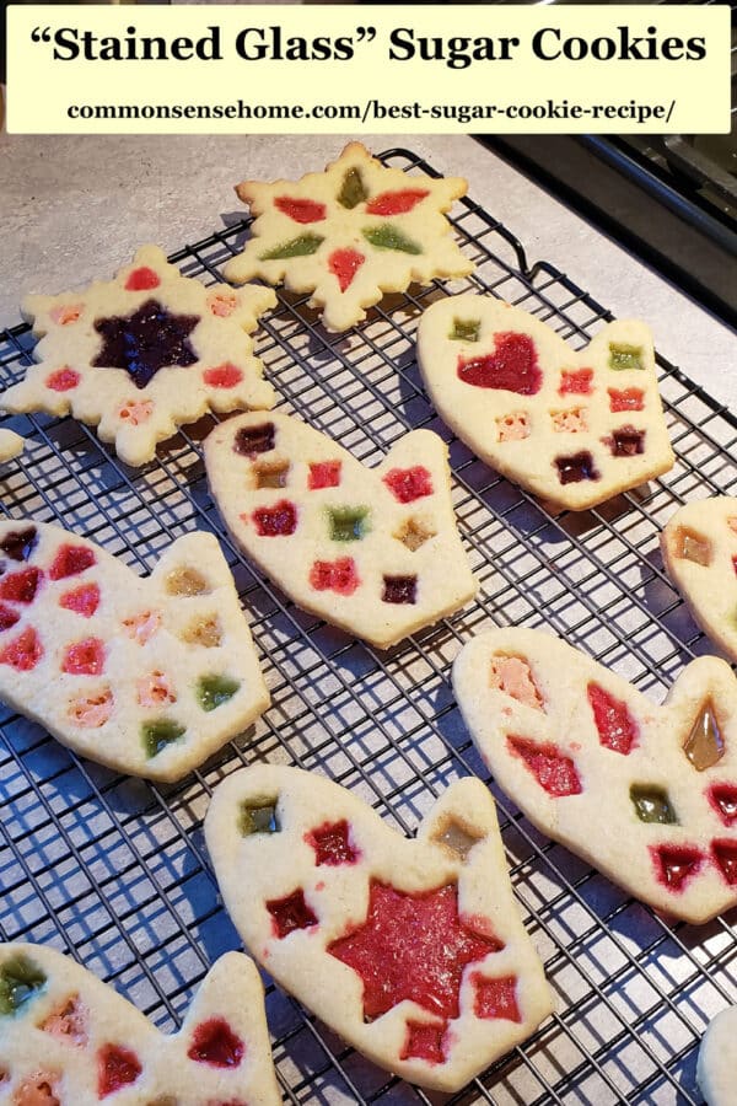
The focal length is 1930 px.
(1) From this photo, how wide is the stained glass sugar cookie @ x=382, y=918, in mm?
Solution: 71 mm or so.
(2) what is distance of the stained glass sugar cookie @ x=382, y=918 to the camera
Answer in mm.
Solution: The stained glass sugar cookie @ x=382, y=918 sits about 489 mm away.
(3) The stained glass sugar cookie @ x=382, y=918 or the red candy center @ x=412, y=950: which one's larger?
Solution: It'd be the stained glass sugar cookie.
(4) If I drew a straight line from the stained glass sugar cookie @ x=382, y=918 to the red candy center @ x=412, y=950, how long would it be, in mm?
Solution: About 11 mm.
